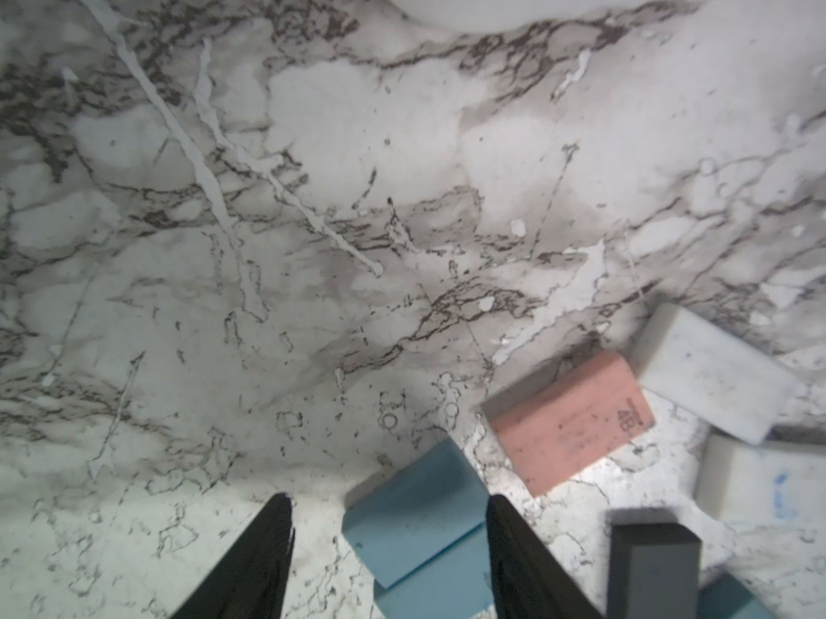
Input: How far is the white eraser near column 713, row 370 from where the picture was taken? Tell me briefly.
Output: Approximately 10.1 cm.
Input: Checking alignment with the white eraser near column 713, row 370: does the arm go left or right? Tell me briefly.
Output: Right, judging by the image.
Input: Given the wrist camera frame, should the end effector be moved up or down to point directly at the pink eraser near column 569, row 419? Tell me briefly.
Output: Up.
Input: What move in the plane at right angles to the fingers makes the tool tip face the blue eraser near column 413, row 514 head-on? Tell me briefly.
Output: Jog 0.9 cm to the right and 1.1 cm down.
Input: The pink eraser near column 569, row 419: left or right of the hand? Tell me briefly.
Output: Right, as far as I can tell.
